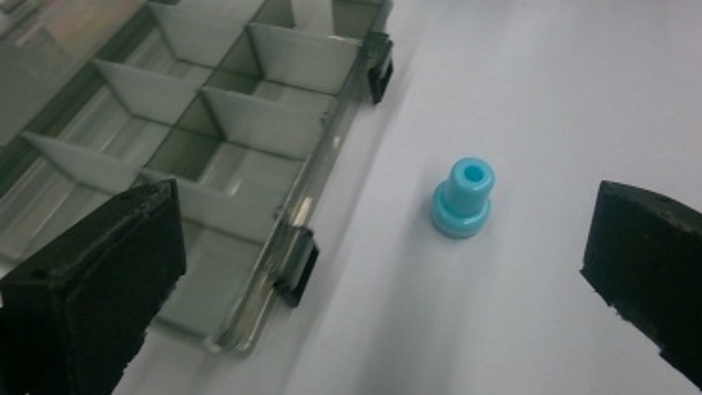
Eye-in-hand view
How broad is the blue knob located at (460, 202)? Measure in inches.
Something like 1.0 in.

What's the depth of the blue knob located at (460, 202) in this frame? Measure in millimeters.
172 mm, roughly.

